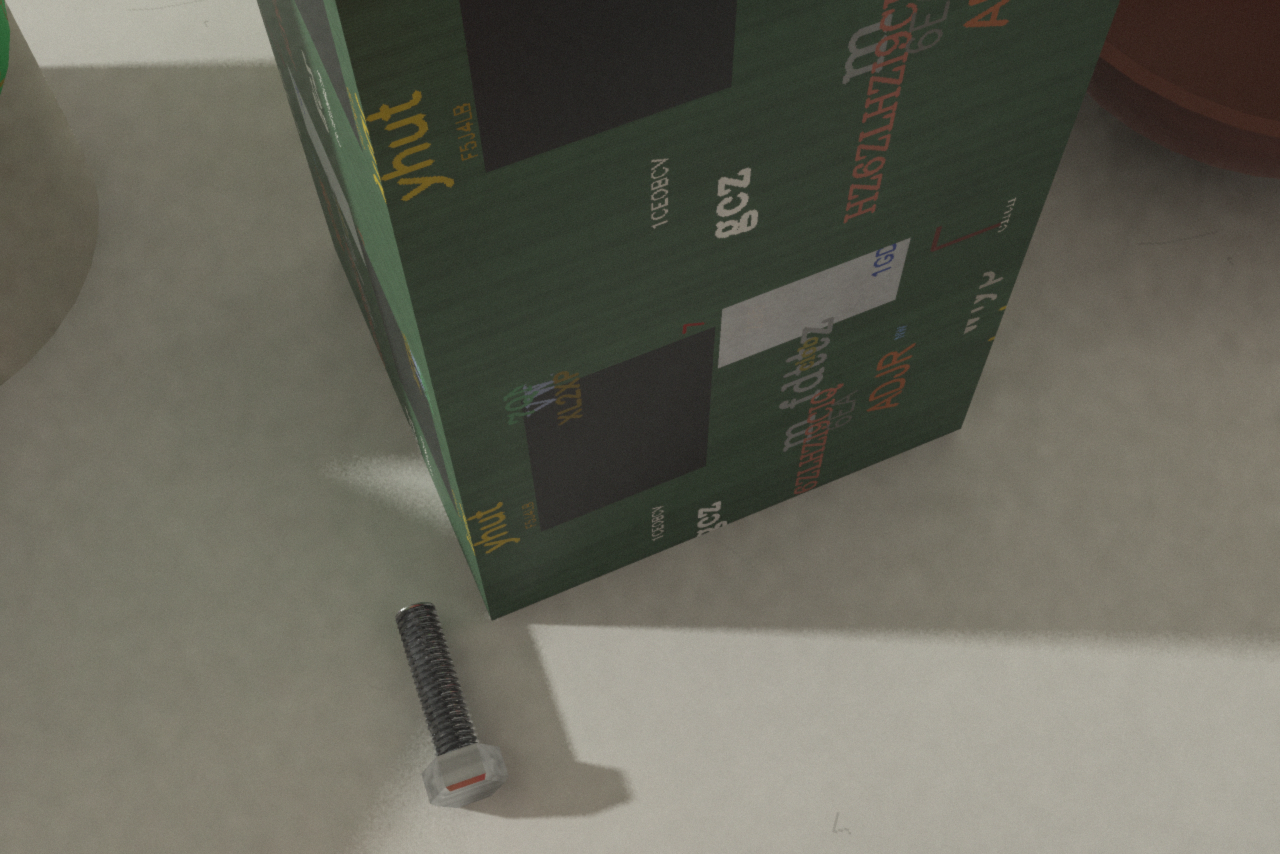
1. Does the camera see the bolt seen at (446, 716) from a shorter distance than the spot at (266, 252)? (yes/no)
Yes
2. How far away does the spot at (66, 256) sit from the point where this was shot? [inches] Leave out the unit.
9.4
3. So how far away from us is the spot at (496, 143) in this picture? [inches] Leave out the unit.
5.1
